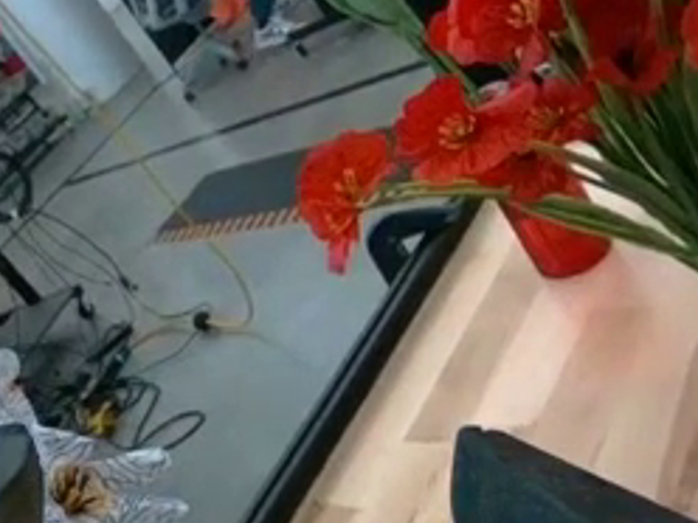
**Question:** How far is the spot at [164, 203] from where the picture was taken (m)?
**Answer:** 4.16 m

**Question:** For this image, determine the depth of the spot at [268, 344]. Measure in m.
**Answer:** 2.64 m

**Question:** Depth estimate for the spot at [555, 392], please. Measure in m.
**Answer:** 0.56 m

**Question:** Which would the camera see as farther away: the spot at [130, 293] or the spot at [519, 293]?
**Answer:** The spot at [130, 293]

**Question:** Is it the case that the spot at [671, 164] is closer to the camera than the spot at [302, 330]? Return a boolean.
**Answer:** True

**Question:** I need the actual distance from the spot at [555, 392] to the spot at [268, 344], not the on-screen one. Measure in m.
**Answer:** 2.12 m

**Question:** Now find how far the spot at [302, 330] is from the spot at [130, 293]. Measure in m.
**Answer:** 1.15 m

